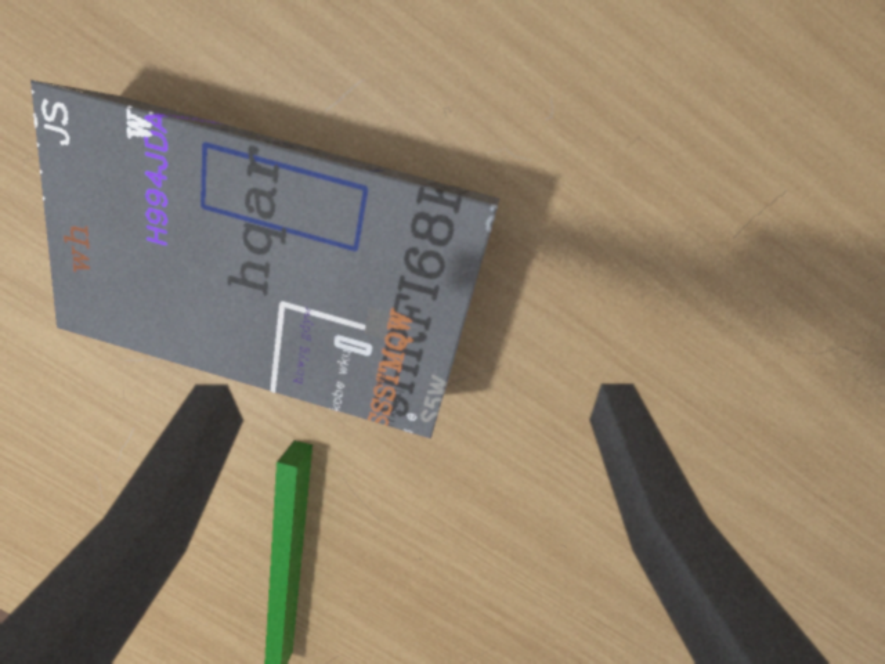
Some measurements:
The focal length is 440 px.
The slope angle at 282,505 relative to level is 0 deg.
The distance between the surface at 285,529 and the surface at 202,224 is 15.9 centimetres.
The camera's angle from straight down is 22 deg.
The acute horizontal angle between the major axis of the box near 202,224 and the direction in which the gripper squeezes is 14 deg.
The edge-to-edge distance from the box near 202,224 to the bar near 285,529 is 5.1 centimetres.
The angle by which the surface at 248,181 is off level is 0 deg.
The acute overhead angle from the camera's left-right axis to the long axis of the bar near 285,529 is 79 deg.
